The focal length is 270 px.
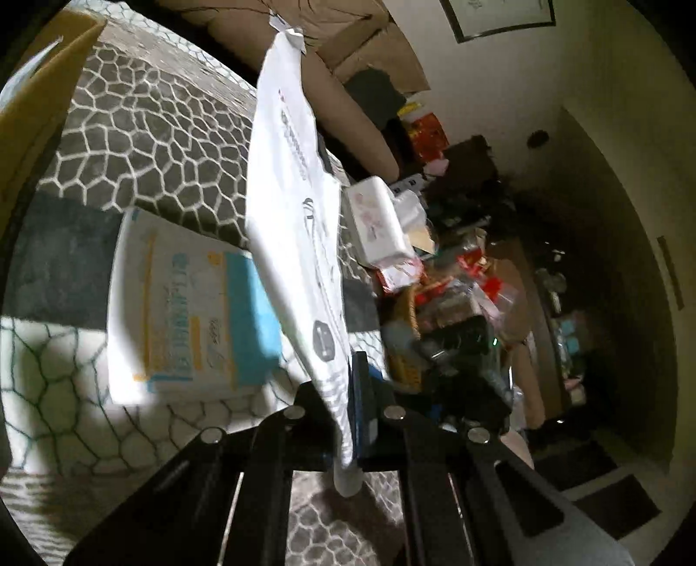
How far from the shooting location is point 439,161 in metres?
2.006

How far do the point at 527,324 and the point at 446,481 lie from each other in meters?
1.899

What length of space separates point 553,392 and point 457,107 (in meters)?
2.283

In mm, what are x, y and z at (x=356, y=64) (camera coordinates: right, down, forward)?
(48, -1178, 1020)

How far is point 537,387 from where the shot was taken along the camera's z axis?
1.256m

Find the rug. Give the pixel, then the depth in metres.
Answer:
(144, 144), 0.168 metres

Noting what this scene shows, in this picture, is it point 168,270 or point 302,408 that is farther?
point 168,270

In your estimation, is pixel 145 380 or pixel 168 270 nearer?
pixel 145 380

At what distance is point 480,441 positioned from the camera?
0.206ft

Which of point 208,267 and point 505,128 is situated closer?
point 208,267

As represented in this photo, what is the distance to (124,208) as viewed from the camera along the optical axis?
148mm

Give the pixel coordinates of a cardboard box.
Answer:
[39, 87]

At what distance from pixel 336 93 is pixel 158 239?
1.065m

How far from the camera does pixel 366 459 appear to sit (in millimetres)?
69

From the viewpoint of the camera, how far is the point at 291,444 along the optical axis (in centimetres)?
7.0

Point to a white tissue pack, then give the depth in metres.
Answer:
(378,222), 0.466 metres

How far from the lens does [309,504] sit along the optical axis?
0.681ft

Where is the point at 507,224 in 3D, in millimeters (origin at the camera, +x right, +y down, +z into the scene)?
(1800, -763, 2569)

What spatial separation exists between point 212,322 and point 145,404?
0.296 feet

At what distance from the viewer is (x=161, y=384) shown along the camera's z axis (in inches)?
5.68

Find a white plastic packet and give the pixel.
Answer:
(296, 209)
